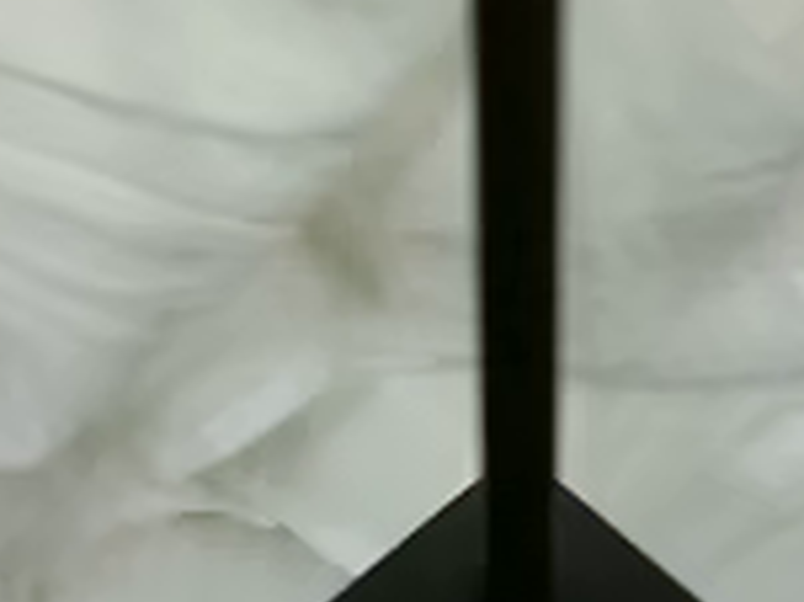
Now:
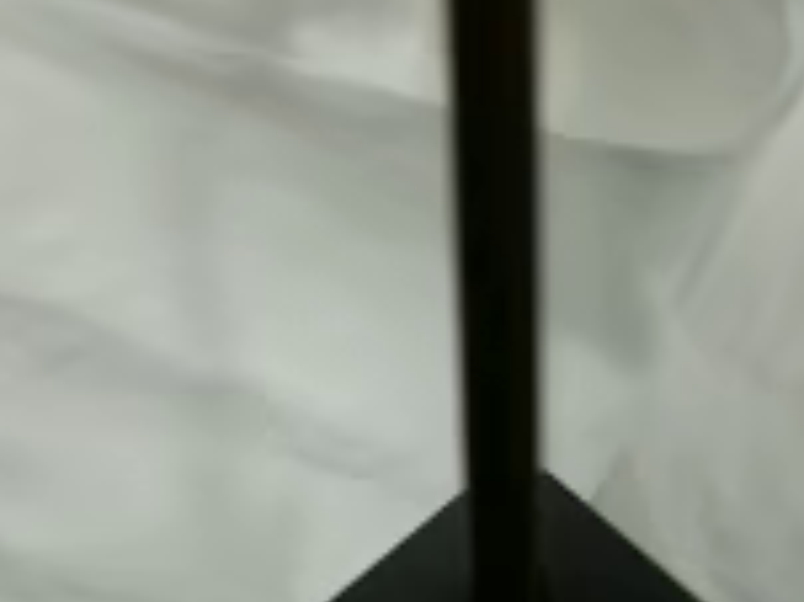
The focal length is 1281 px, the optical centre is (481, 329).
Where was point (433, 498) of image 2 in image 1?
[356, 61]
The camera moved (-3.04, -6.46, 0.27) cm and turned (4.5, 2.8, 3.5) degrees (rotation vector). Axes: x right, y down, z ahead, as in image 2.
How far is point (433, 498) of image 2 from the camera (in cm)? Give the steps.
Same point in image 1: (356, 61)
Lens distortion: small
Without the rotation = (356, 61) rotated by (-4.5, -2.8, -3.5) degrees = (281, 173)
Parallax in y = 173 - 498 = -325 px
Pixels from centre = 173 - 329 = -156 px
Depth = (focal length · move down - pixels from centre · move ahead) / parallax = (1281 · (-6.46) - (-156) · 0.27) / (-325) = (-8275.26 - (-42.12)) / (-325) = -8233.14 / (-325) = 25.3 cm
